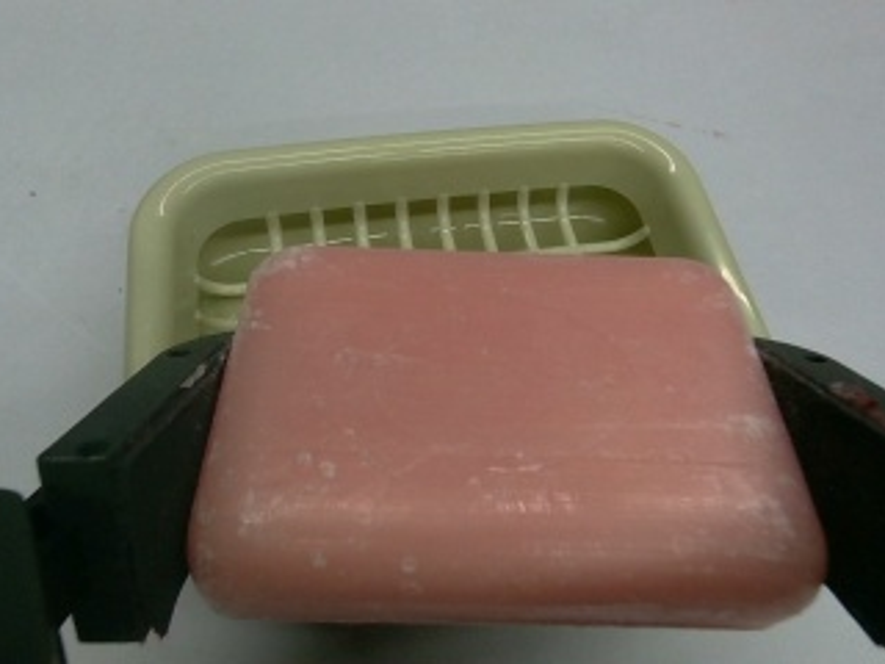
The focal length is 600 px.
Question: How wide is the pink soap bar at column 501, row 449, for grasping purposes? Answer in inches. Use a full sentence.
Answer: The width across the pink soap bar at column 501, row 449 works out to 1.7 in.

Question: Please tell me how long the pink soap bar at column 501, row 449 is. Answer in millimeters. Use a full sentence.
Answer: Tip to tip, the pink soap bar at column 501, row 449 measures about 66 mm.

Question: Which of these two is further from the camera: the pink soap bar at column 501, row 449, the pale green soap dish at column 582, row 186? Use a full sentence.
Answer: Comparing how far the pink soap bar at column 501, row 449 and the pale green soap dish at column 582, row 186 are from the camera, the farther is the pale green soap dish.

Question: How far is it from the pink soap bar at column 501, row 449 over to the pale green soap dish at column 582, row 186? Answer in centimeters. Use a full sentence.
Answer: Measured point to point, the pink soap bar at column 501, row 449 and the pale green soap dish at column 582, row 186 are 9.6 cm apart.

